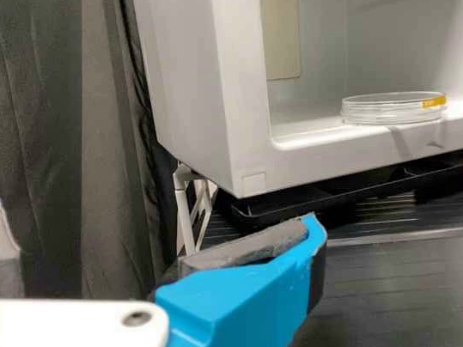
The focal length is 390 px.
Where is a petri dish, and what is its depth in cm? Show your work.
Pixel: (394, 106)
Edge pixels: (341, 111), (445, 106)
Apparent size = √((445 - 341)² + (111 - 106)²) = 104 px
Actual size ≈ 8.9 cm
Depth = focal length · actual size / apparent size = 390 · 8.9 / 104 = 33.4 cm
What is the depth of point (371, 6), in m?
0.559
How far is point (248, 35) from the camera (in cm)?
25.5
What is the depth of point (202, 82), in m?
0.292
